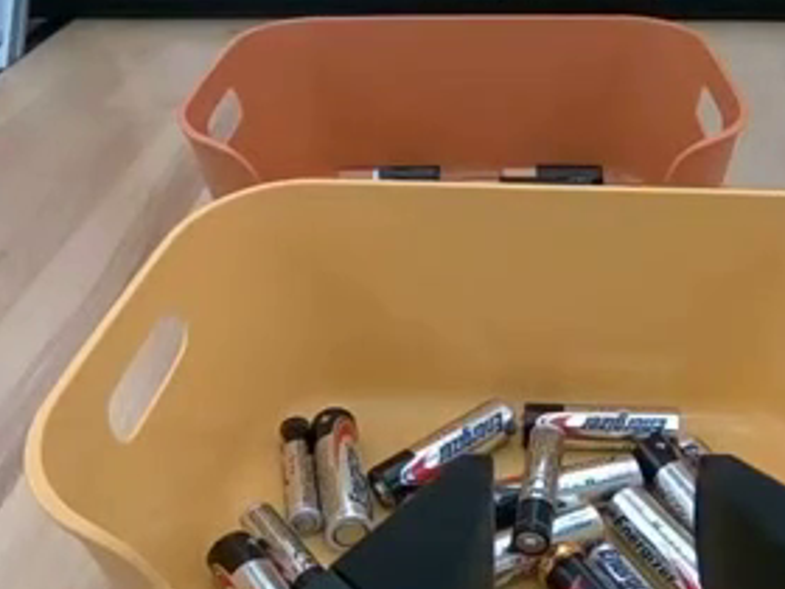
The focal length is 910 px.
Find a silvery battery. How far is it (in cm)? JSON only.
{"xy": [592, 424], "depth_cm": 28.3}
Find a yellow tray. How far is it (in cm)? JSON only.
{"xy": [399, 301], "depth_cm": 28.9}
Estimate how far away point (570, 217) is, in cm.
27.2
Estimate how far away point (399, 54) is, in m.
0.423
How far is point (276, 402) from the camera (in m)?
0.289
